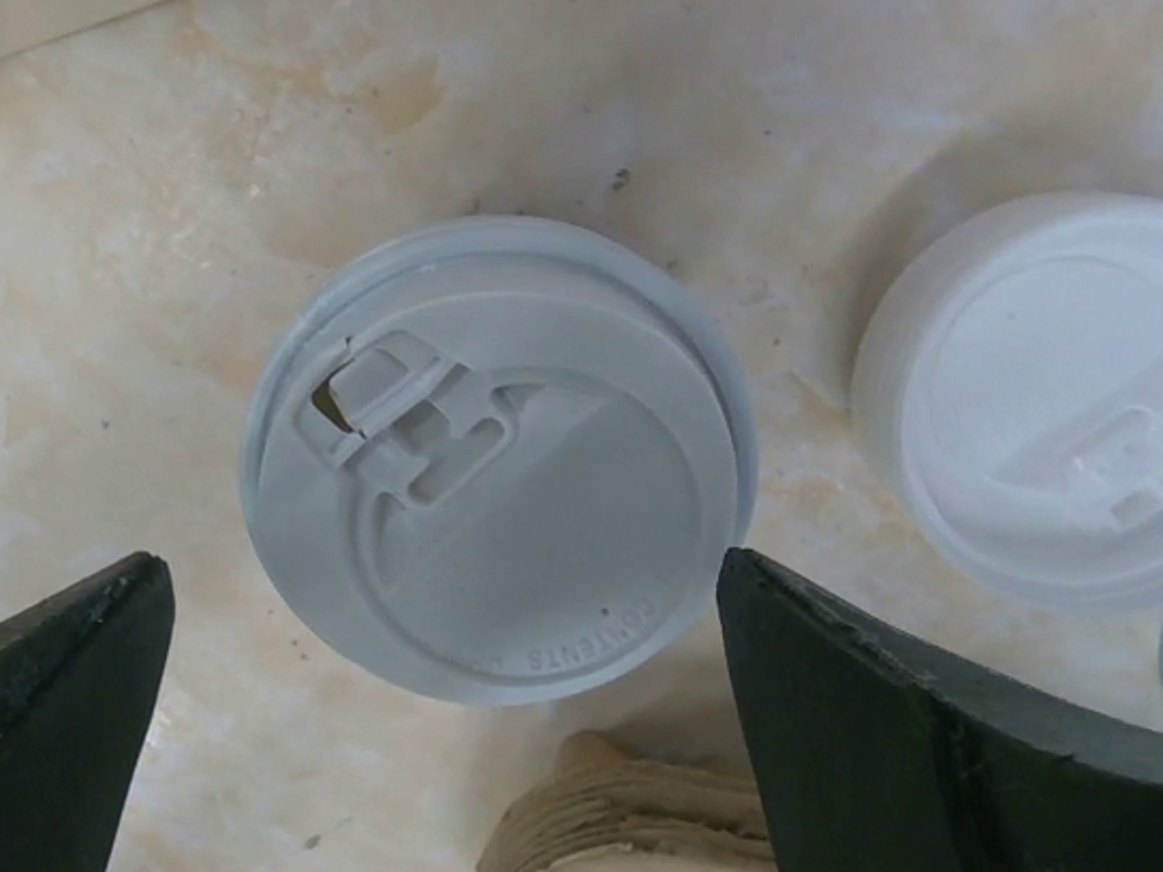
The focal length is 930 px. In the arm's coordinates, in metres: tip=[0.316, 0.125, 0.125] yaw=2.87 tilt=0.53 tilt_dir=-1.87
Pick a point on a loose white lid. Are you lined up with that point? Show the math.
Loose white lid: at (1093, 394)
Spot straight below the gripper: (444, 555)
Gap right in the picture: about 0.153 m
Gap up in the picture: about 0.011 m
Picture right, in the arm's axes = (cos(yaw), sin(yaw)) = (cos(2.87), sin(2.87)) = (-0.963, 0.268)
Picture up, in the arm's axes = (-sin(yaw), cos(yaw)) = (-0.268, -0.963)
Move = gap right * picture right + gap up * picture up = 0.153 * (-0.963, 0.268) + 0.011 * (-0.268, -0.963) = (-0.150, 0.030) m
Target = tip + move = (0.316, 0.125) + (-0.150, 0.030) = (0.166, 0.155) m
Distance to move = sqrt((-0.150)^2 + 0.030^2) = 0.153 m
Lined up (within 0.02 m)? 0.153 >= 0.02, so no
